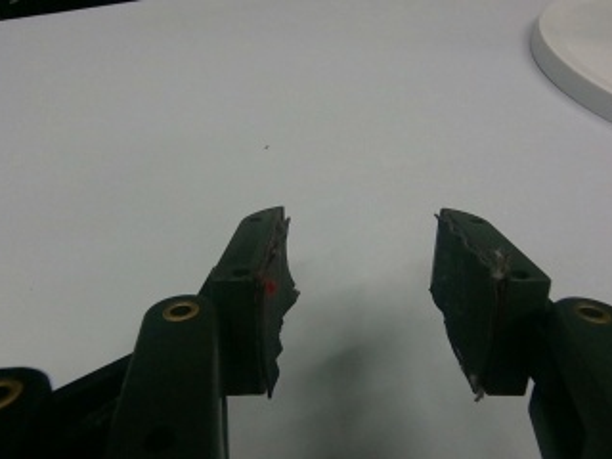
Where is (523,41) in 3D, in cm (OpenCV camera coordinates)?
(13.9, -12.0, 25.7)

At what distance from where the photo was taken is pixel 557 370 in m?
0.06

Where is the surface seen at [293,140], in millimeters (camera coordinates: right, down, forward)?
(-6, -43, 199)

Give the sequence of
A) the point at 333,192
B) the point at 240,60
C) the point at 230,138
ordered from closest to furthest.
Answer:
1. the point at 333,192
2. the point at 230,138
3. the point at 240,60

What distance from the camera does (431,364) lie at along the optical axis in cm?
12.2

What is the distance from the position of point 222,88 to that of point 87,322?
0.483 feet

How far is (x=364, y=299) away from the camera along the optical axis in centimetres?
13.9

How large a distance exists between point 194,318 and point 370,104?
6.93 inches

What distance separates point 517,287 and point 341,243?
0.09 m

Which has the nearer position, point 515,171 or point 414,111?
point 515,171

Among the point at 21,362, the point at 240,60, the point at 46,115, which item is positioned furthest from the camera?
the point at 240,60

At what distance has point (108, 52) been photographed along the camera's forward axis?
27.1 cm

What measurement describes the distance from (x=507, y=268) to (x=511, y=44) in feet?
0.79

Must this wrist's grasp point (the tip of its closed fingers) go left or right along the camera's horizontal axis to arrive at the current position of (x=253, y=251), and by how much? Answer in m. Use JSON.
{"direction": "left", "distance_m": 0.025}

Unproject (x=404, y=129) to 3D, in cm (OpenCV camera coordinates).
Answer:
(4.8, -4.9, 20.1)

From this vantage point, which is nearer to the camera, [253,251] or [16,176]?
[253,251]

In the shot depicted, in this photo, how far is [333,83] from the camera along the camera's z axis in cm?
23.2

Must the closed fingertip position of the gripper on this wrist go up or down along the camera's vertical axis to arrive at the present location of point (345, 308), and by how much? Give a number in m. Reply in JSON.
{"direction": "down", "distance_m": 0.019}

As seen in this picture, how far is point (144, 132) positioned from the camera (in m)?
0.21

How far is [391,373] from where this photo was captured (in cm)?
12.1

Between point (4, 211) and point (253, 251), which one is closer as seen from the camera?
point (253, 251)

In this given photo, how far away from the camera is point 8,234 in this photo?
0.17 metres

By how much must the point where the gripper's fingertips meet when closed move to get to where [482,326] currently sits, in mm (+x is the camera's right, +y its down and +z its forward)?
(19, 10, -37)

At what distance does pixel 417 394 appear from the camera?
0.12 meters

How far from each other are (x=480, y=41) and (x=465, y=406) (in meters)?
0.23

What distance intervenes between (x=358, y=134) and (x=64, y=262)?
0.446 feet

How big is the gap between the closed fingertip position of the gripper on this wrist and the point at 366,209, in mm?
57
